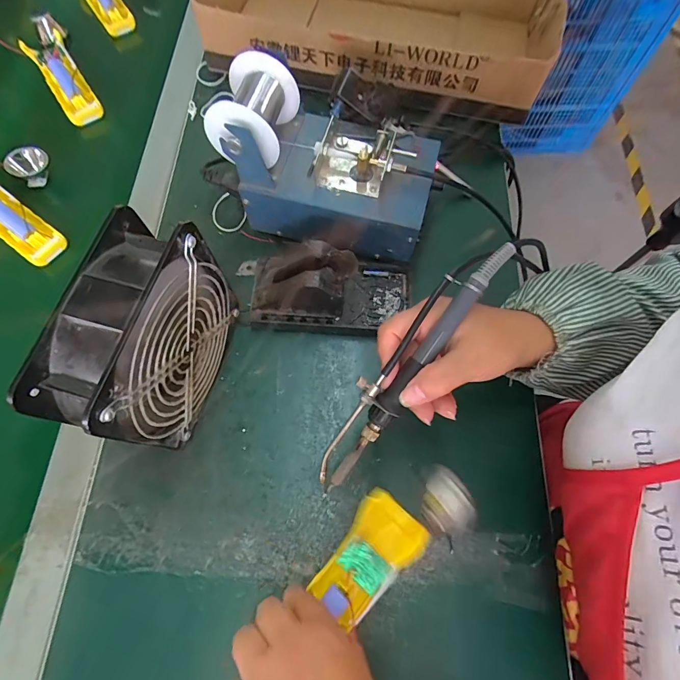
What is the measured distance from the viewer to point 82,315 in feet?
0.76

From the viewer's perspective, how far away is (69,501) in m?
0.33

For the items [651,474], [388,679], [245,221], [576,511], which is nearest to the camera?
[651,474]

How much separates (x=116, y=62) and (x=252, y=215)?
803 mm

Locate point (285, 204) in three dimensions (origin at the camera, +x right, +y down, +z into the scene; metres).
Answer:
(-0.052, -0.131, 0.374)

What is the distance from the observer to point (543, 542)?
324mm

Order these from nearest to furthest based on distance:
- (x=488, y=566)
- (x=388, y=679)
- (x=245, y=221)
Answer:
(x=388, y=679), (x=488, y=566), (x=245, y=221)

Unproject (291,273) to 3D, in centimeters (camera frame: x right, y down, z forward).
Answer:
(-4.4, -6.1, 35.4)

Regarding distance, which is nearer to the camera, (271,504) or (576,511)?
(576,511)

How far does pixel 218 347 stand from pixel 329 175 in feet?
0.64

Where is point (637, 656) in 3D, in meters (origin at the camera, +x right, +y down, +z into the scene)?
(0.153, 0.162, 0.199)

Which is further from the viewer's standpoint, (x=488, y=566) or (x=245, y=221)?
(x=245, y=221)

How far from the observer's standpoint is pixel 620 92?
118.6cm

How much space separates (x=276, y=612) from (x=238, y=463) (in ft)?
0.41

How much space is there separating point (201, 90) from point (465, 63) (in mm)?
334

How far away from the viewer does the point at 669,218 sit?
67.6 centimetres

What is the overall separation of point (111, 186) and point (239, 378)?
0.84m

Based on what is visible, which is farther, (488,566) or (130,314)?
(488,566)

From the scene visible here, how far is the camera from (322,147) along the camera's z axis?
0.36m

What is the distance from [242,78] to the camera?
354mm

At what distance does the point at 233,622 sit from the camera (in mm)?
302

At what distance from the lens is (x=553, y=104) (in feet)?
4.08

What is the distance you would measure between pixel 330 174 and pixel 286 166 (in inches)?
1.67
